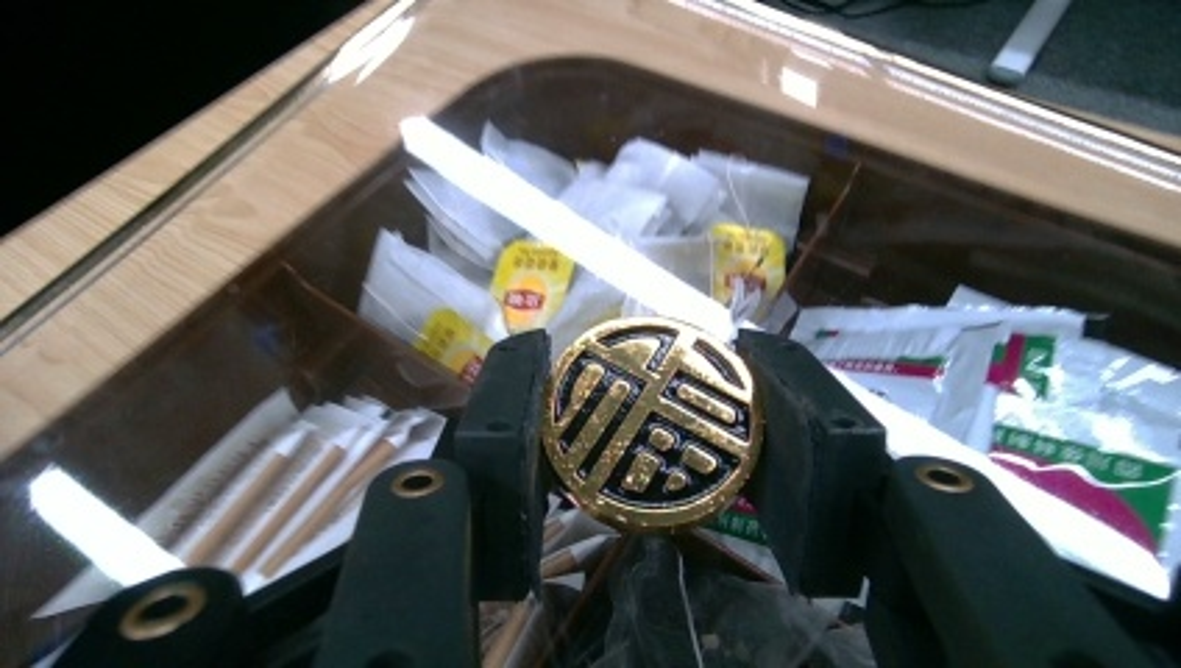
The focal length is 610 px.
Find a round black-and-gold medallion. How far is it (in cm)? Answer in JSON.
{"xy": [653, 421], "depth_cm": 8.8}
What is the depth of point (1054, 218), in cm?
16.2
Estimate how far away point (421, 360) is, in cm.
16.2
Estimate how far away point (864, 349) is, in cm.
17.3
